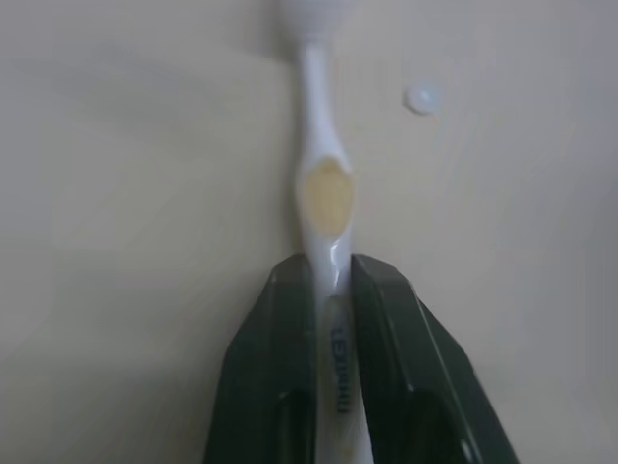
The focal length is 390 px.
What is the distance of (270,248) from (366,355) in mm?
34

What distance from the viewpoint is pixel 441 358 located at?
62 millimetres

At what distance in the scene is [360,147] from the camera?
10.3 cm

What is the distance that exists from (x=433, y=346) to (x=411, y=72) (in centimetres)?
8.0

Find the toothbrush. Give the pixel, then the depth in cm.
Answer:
[325,192], 9.4 cm

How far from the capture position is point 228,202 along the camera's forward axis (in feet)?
0.310

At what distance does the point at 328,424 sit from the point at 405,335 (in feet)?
0.112

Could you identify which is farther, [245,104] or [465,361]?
[245,104]

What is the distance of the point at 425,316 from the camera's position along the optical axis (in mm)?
69

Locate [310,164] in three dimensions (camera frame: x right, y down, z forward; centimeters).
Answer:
(0.0, -1.7, 9.7)

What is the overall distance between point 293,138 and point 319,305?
0.042 meters

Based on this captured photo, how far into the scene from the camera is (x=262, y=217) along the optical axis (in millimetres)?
95

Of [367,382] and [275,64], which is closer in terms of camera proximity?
[367,382]

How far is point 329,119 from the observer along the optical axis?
101 mm

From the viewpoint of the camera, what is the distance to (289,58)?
0.339 ft

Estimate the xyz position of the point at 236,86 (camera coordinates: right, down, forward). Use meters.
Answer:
(-0.019, -0.037, 0.100)

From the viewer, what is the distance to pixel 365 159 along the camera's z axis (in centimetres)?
10.3
